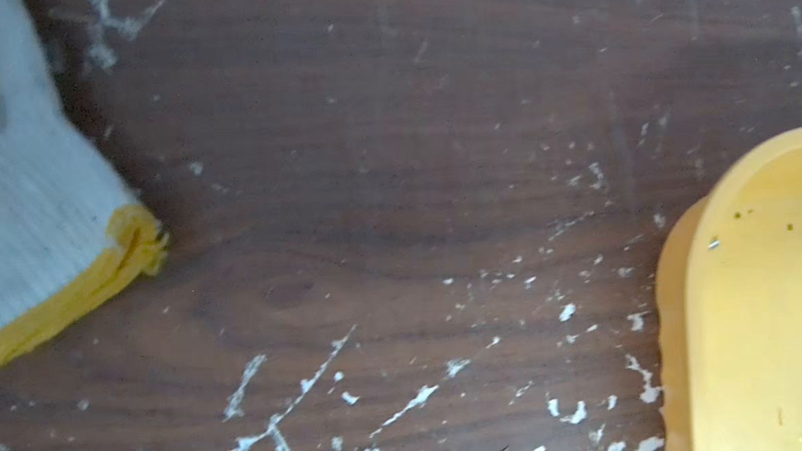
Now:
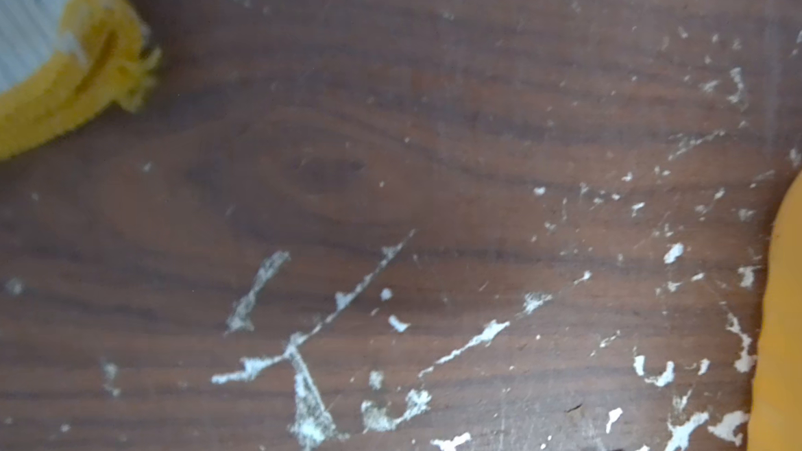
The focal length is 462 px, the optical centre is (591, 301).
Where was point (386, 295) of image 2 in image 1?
[338, 376]
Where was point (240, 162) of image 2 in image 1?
[227, 296]
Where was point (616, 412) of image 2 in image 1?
[540, 449]
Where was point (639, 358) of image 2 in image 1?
[552, 402]
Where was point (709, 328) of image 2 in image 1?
[611, 369]
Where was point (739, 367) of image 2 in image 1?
[645, 398]
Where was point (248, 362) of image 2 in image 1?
[241, 441]
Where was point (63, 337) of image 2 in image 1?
[115, 437]
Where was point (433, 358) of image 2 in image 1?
[380, 422]
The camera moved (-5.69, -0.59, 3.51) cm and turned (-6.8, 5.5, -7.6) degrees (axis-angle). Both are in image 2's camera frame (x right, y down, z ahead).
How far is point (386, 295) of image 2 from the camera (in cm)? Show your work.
In image 1: (338, 376)
Lens distortion: small
With the camera's turn undone = (338, 376) rotated by (6.8, -5.5, 7.6) degrees = (275, 285)
Shift in x = 275 - 386 = -111 px
Pixels from centre = 275 - 591 = -316 px
Depth = (focal length * move right - pixels from centre * move ahead) / shift = (462 * (-5.69) - (-316) * 3.51) / (-111) = (-2628.78 - (-1109.16)) / (-111) = -1519.62 / (-111) = 13.7 cm
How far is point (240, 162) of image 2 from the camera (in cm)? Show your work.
In image 1: (227, 296)
Lens distortion: small, but non-square pixels can throw off triangulation
Depth ~ 12.2 cm
